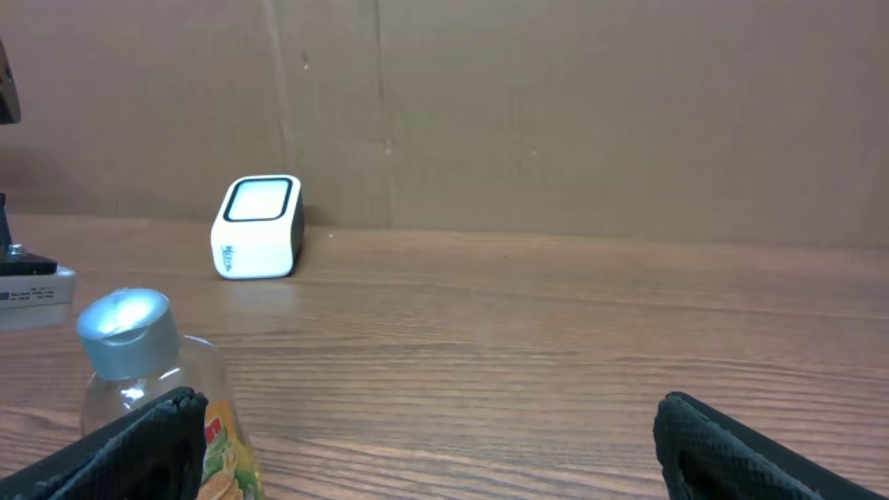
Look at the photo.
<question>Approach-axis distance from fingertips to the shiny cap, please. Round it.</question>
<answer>3 in</answer>
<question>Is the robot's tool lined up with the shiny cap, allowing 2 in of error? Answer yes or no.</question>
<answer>no</answer>
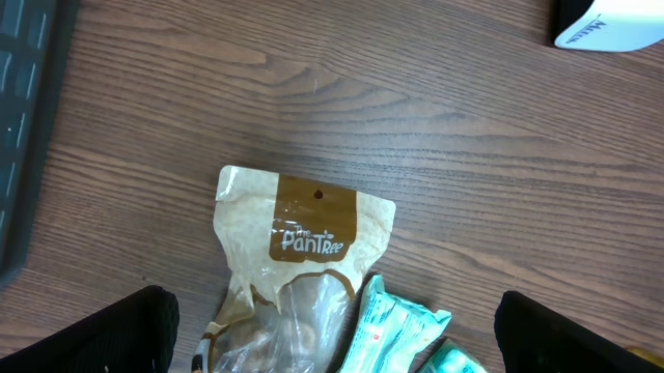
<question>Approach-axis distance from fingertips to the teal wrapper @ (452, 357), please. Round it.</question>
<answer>5 in</answer>
